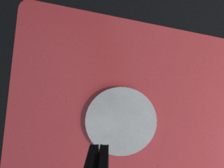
Question: At what distance from the camera does the coaster near 121,120 appear? Roughly is fine.
Answer: Looking through the camera, the coaster near 121,120 is about 0.23 metres away.

Question: What's the z-distance of the point at 66,138 from the camera? Roughly is fine.
Answer: The point at 66,138 has a depth from the camera of 0.24 metres.

Question: Calculate the distance from the coaster near 121,120 to the point at 194,132. Roughly is fine.
Answer: The vector from the coaster near 121,120 to the point at 194,132 has a length of 0.09 metres.

Question: Tell me how far into the scene the point at 1,68 sits, measured from the camera. Roughly is fine.
Answer: The point at 1,68 lies at roughly 0.23 metres from the camera.

